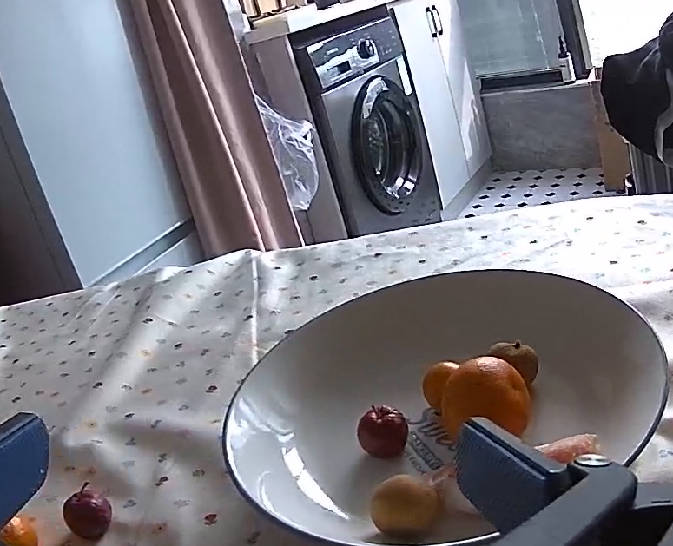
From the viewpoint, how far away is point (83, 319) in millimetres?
566

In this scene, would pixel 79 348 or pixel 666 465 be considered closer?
pixel 666 465

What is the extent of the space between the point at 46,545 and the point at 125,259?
0.944 m

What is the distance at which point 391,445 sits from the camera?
29.2cm

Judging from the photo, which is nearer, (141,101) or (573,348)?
(573,348)

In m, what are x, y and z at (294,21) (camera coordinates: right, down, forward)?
(-0.096, -0.652, 1.592)

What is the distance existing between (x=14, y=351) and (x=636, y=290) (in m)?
0.507

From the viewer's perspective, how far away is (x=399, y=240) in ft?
1.801

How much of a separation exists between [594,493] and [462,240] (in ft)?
1.446

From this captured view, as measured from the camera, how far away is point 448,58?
8.015 feet

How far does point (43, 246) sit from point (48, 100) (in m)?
0.266

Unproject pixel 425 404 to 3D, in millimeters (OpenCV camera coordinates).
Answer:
(46, 67, 326)

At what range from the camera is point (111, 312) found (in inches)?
22.05

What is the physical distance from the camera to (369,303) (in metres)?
0.375

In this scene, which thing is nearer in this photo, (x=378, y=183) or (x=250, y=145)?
(x=250, y=145)

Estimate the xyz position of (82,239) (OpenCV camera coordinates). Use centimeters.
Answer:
(-45.2, -6.1, 109.5)

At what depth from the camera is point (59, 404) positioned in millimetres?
424

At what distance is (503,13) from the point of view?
2.614 metres

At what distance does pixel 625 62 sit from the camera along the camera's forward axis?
1.078 m

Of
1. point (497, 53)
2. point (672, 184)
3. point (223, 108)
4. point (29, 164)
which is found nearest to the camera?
point (29, 164)

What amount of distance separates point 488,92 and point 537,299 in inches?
100.70

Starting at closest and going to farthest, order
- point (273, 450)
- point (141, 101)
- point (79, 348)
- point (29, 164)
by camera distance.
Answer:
1. point (273, 450)
2. point (79, 348)
3. point (29, 164)
4. point (141, 101)

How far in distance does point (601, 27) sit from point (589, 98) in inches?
13.08
